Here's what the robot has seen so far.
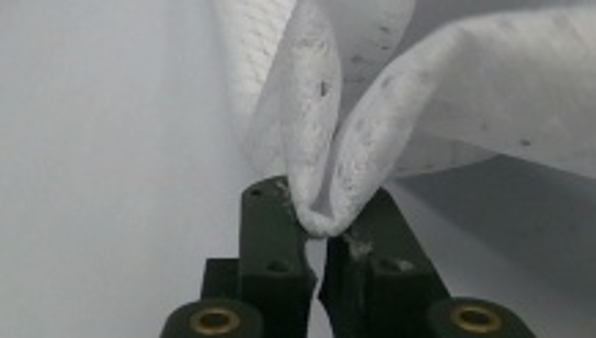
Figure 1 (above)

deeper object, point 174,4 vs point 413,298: point 174,4
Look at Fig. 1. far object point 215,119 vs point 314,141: point 215,119
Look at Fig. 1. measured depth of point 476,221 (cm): 15.6
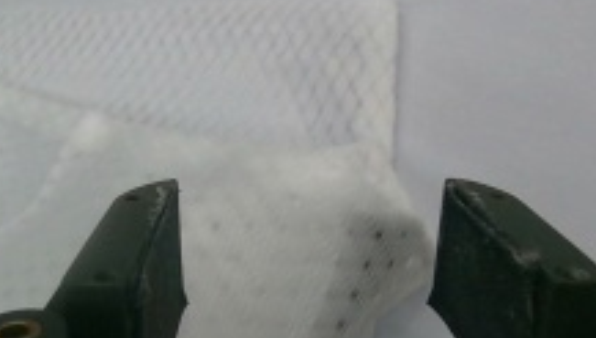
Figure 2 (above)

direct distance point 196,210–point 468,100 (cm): 9.0
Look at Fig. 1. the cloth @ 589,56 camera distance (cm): 8.3
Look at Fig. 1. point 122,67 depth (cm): 22.6
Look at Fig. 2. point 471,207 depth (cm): 9.2
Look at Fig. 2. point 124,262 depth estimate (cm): 7.7
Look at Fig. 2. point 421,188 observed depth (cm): 17.6
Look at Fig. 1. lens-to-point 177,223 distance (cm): 18.6
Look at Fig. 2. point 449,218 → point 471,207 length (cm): 0.6
